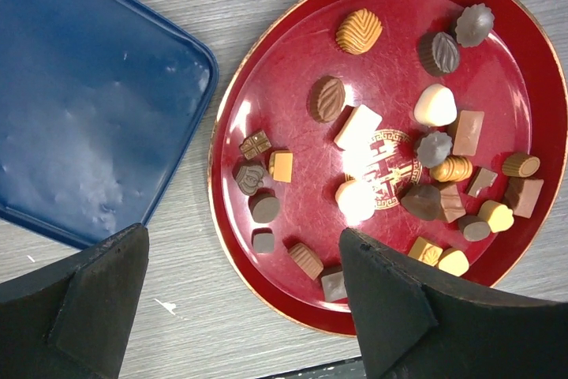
forward gap from the fingertips along the tool axis to the red plate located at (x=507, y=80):
17.4 cm
forward gap from the fingertips along the tool axis to the chocolate located at (x=523, y=191):
10.7 cm
forward gap from the fingertips along the tool axis to the blue lid:
13.8 cm
the blue lid side relative to gripper (left/right):
left
the red plate left or right of hand:
right
the chocolate located at (x=523, y=191) left-right relation to gripper:
right
